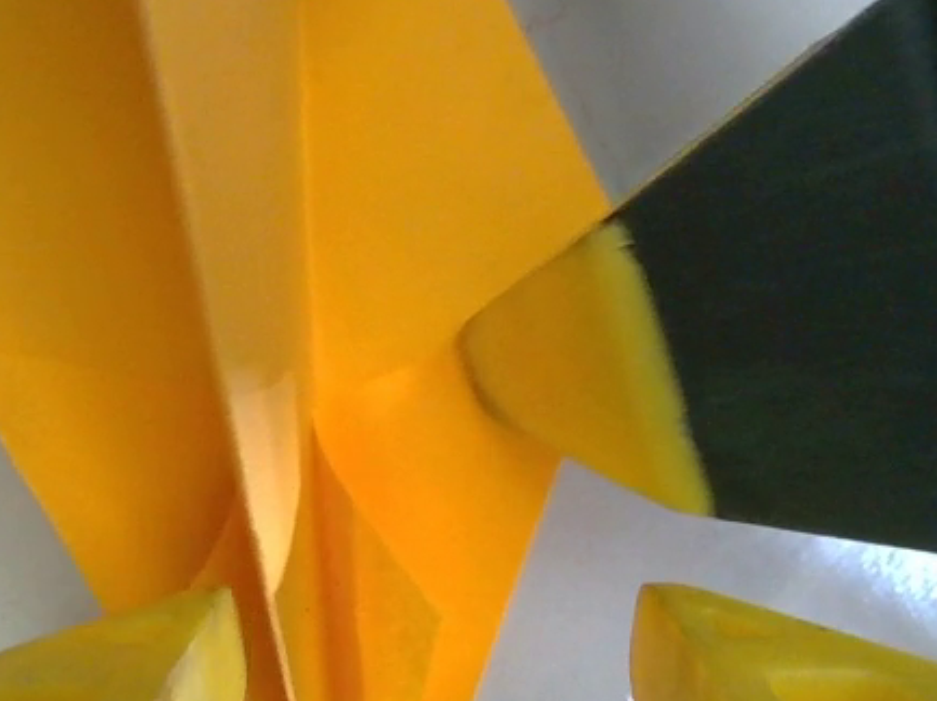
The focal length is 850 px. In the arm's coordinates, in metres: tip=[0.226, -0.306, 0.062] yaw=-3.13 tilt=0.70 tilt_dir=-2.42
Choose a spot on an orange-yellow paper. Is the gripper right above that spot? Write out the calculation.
Orange-yellow paper: at (260, 141)
Spot straight below the gripper: (296, 545)
Error right in the picture: about -0.002 m
Error up in the picture: about 0.061 m
Picture right, in the arm's axes = (cos(yaw), sin(yaw)) = (cos(-3.13), sin(-3.13)) = (-1.000, -0.012)
Picture up, in the arm's axes = (-sin(yaw), cos(yaw)) = (0.012, -1.000)
Move = error right * picture right + error up * picture up = -0.002 * (-1.000, -0.012) + 0.061 * (0.012, -1.000) = (0.003, -0.061) m
New position = tip + move = (0.226, -0.306) + (0.003, -0.061) = (0.229, -0.367) m
Length of the move = sqrt(0.003^2 + (-0.061)^2) = 0.061 m
Lined up (within 0.02 m)? 0.061 >= 0.02, so no
